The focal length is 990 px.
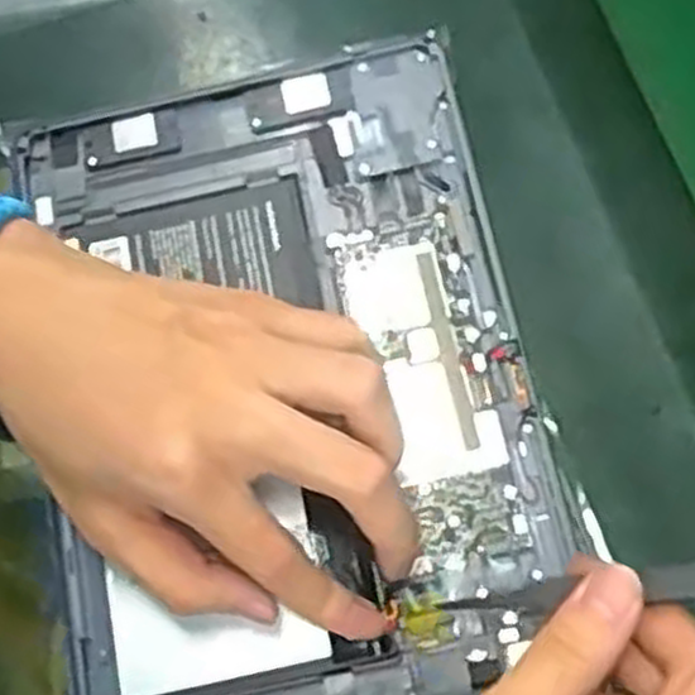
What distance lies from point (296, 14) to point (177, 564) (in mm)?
313

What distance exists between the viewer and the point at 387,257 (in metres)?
0.360

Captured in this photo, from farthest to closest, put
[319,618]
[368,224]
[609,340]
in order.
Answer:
[609,340] > [368,224] > [319,618]

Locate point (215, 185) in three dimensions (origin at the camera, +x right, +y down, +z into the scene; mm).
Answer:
(-50, -61, 378)

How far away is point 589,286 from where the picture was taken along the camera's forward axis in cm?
44.6

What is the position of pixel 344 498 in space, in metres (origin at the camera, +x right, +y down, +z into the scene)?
(-0.001, 0.042, 0.273)

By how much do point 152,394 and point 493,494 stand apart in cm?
12.1

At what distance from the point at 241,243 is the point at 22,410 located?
0.107 m

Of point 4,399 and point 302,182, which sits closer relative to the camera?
point 4,399

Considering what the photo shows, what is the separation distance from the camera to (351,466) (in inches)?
10.69

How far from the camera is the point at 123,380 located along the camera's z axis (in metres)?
0.284

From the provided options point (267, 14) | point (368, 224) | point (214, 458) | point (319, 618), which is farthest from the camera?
point (267, 14)

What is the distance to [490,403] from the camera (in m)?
0.338

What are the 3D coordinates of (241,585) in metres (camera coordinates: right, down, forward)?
(-0.032, 0.073, 0.304)

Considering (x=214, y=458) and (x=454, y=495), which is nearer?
(x=214, y=458)

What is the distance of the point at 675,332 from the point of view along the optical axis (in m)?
0.429

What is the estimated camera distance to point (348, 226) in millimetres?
365

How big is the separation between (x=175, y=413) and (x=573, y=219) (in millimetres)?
254

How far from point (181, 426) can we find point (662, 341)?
0.794 ft

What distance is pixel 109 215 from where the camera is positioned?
1.239ft

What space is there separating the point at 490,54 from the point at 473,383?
219 mm

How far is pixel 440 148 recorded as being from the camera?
1.211ft
